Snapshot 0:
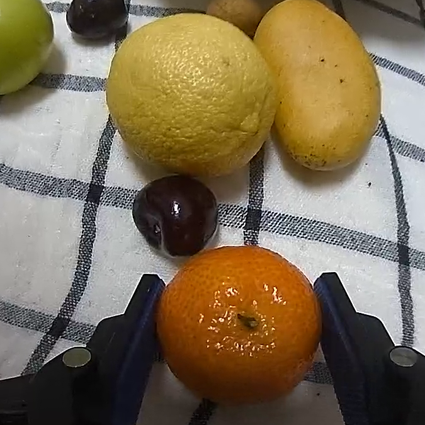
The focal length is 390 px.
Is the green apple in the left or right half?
left
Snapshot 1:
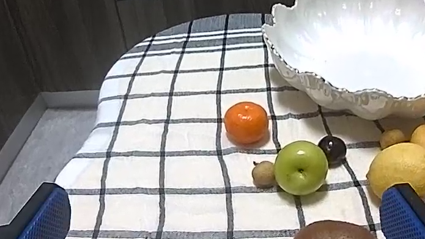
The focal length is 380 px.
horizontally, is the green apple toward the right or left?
right
